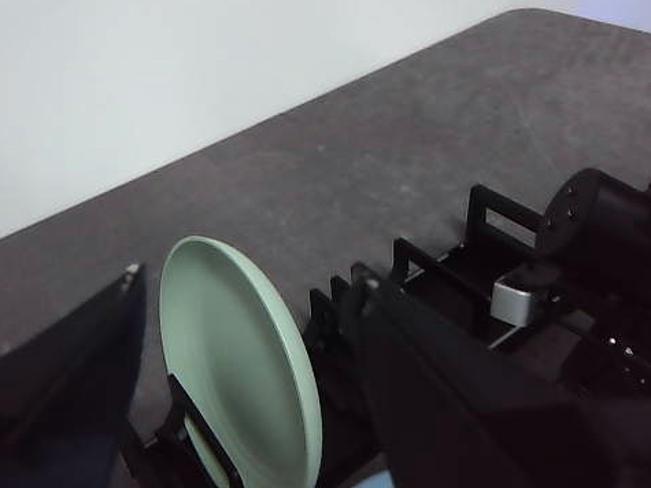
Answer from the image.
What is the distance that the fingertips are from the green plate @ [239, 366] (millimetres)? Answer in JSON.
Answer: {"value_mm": 362}
